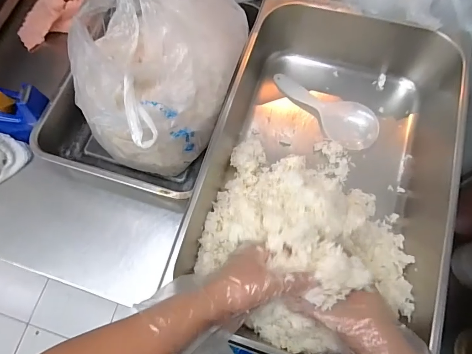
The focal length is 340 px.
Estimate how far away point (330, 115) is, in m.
0.574
